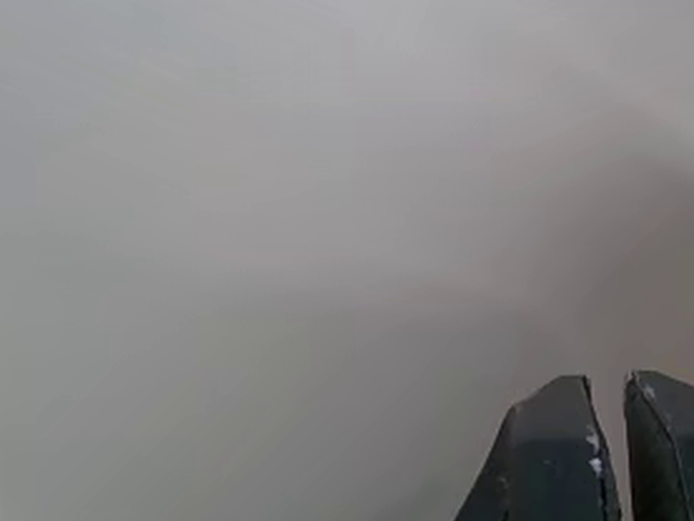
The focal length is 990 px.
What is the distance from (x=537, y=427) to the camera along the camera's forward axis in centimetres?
7.8

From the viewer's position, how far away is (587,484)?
0.07m

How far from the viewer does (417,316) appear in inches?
5.22

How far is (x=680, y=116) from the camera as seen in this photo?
0.18 m

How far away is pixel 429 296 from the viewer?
0.14m
